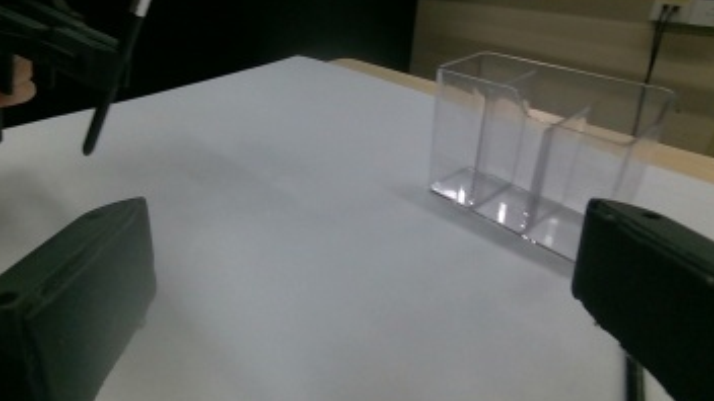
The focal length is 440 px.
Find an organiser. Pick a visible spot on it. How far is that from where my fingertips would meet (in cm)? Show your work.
Where the fingertips would meet: at (358, 217), depth ~ 11.2 cm
Organiser: at (546, 128), depth ~ 25.7 cm
Ahead = object depth - fingertip depth = 25.7 - 11.2 = 14.5 cm
Right of the fingertips ~ 12.2 cm
Down from the fingertips ~ -4.1 cm
Straight-line distance = sqrt(ahead**2 + right**2 + down**2) = sqrt(14.5**2 + 12.2**2 + (-4.1)**2) = 19.4 cm
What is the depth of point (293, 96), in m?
0.555
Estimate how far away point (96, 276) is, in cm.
6.8
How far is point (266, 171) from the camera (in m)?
0.395
